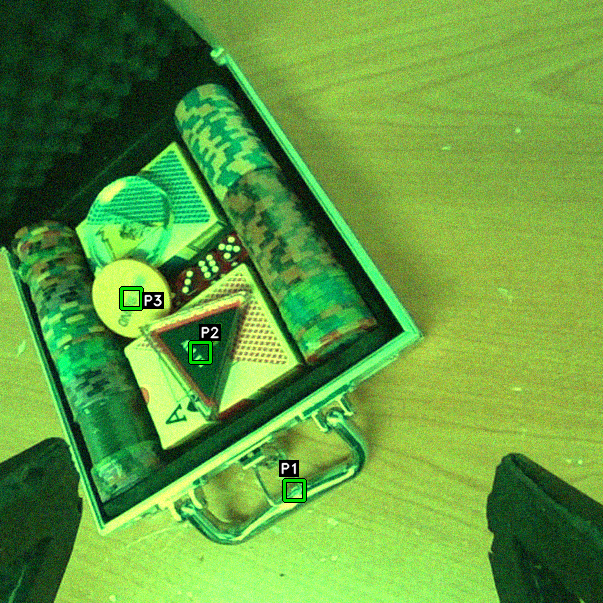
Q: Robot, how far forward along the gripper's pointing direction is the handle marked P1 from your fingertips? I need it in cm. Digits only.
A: 11.2
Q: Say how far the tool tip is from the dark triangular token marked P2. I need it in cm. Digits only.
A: 17.6
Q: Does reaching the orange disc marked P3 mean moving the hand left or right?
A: left
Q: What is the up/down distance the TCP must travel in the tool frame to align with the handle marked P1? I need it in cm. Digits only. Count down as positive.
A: +13.5
